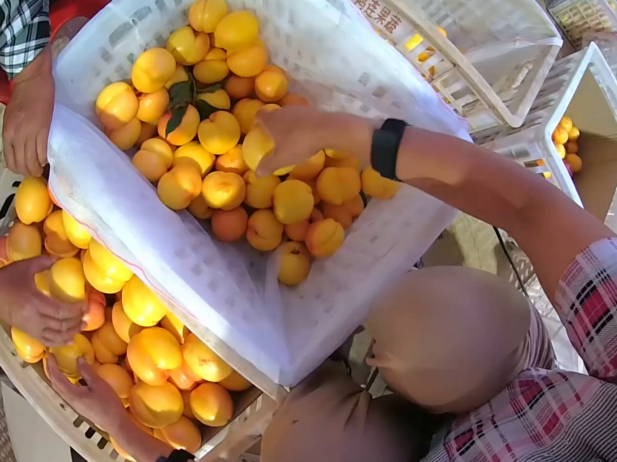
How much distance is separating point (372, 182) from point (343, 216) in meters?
0.10

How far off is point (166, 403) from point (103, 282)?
176mm

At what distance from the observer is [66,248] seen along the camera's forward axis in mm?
321

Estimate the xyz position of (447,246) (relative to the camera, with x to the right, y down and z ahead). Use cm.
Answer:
(33.0, 3.5, 66.8)

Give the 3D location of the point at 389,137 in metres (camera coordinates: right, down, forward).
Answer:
(0.073, -0.086, 0.262)

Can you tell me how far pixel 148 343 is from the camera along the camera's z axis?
0.31 meters

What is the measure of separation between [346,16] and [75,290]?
462 millimetres

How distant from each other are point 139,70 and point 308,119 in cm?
29.3

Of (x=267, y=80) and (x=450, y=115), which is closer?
(x=450, y=115)

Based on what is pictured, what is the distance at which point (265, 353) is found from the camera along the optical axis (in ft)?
0.97

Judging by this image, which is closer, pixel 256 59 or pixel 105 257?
pixel 105 257

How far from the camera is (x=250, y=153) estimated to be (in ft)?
1.29

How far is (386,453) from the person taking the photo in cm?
18.9

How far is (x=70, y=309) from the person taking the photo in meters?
0.28

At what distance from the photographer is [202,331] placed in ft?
0.93

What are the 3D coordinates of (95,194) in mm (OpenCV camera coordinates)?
(-225, -41, 260)

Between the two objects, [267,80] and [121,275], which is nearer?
[121,275]

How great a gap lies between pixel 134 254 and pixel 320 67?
14.25 inches

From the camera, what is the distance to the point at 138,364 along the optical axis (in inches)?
12.00

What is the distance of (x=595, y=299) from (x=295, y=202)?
41.2cm

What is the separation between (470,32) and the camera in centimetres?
53.5
